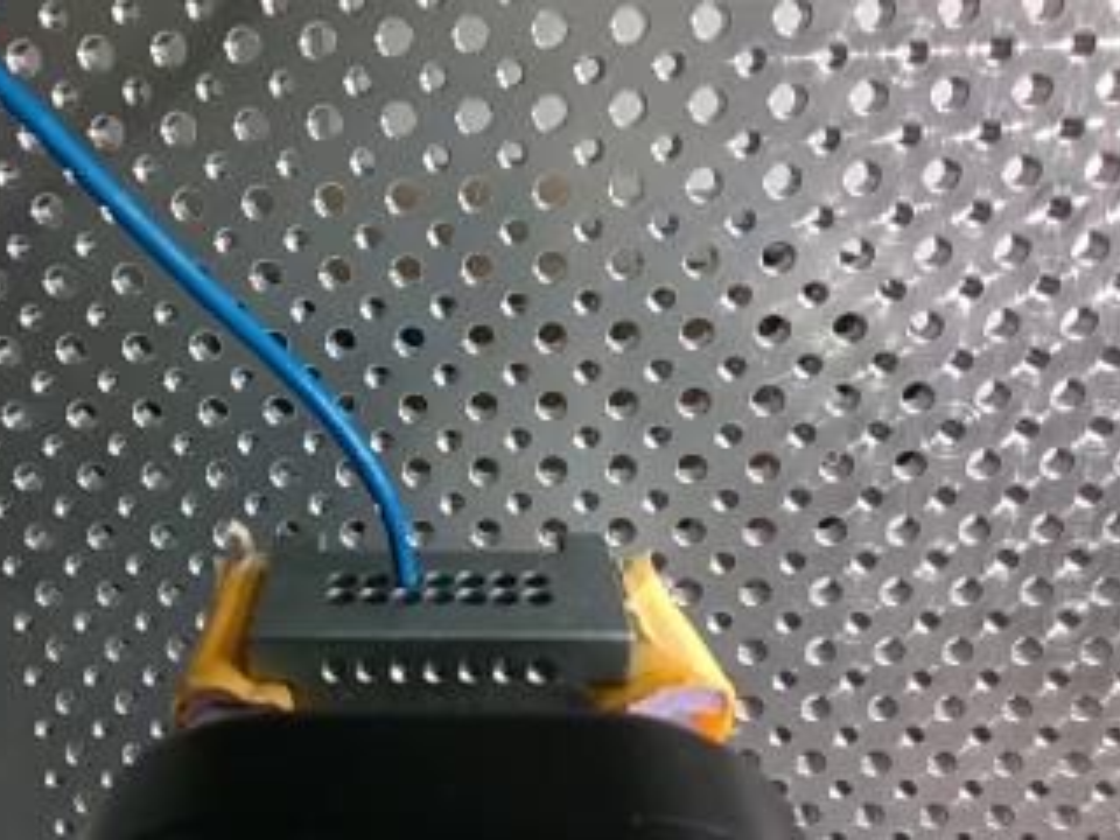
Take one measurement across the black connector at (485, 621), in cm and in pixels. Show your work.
True size ≈ 4.0 cm
Endpoints: (257, 621), (628, 621)
Size in pixels = 628 - 257 = 371 px
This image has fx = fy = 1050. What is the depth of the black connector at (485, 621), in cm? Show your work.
Depth = focal length * true size / size in pixels = 1050 * 4.0 / 371 = 11.3 cm
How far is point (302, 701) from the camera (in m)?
0.115
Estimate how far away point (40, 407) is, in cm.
31.7
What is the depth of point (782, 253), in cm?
28.8
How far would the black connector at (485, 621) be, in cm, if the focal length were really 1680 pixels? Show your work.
Depth = focal length * true size / size in pixels = 1680 * 4.0 / 371 = 18.1 cm
